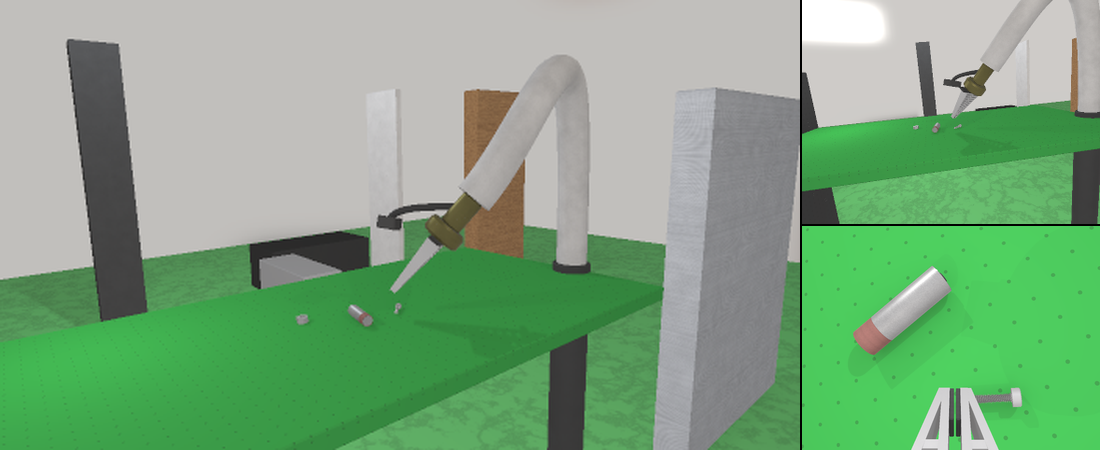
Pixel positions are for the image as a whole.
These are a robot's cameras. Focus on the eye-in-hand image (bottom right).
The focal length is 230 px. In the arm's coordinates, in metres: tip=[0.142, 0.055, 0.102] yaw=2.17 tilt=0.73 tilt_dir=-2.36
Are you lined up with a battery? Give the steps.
Battery: at (902, 310)
Spot straight below the gripper: (965, 390)
Gap right in the picture ≈ -0.039 m
Gap up in the picture ≈ 0.051 m
Picture right, in the arm's axes = (cos(yaw), sin(yaw)) = (cos(2.17), sin(2.17)) = (-0.564, 0.826)
Picture up, in the arm's axes = (-sin(yaw), cos(yaw)) = (-0.826, -0.564)
Move = gap right · picture right + gap up · picture up = -0.039 · (-0.564, 0.826) + 0.051 · (-0.826, -0.564) = (-0.020, -0.061) m
Target = tip + move = (0.142, 0.055) + (-0.020, -0.061) = (0.122, -0.006) m
Distance to move = √((-0.020)² + (-0.061)²) = 0.064 m
Lined up (within 0.02 m)? 0.064 ≥ 0.02, so no
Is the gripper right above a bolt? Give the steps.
Bolt: at (1000, 398)
Spot straight below the gripper: (965, 390)
Gap right in the picture ≈ 0.022 m
Gap up in the picture ≈ -0.003 m
Picture right, in the arm's axes = (cos(yaw), sin(yaw)) = (cos(2.17), sin(2.17)) = (-0.564, 0.826)
Picture up, in the arm's axes = (-sin(yaw), cos(yaw)) = (-0.826, -0.564)
Move = gap right · picture right + gap up · picture up = 0.022 · (-0.564, 0.826) + (-0.003) · (-0.826, -0.564) = (-0.010, 0.020) m
Target = tip + move = (0.142, 0.055) + (-0.010, 0.020) = (0.132, 0.075) m
Distance to move = √((-0.010)² + 0.020²) = 0.022 m
Lined up (within 0.02 m)? 0.022 ≥ 0.02, so no
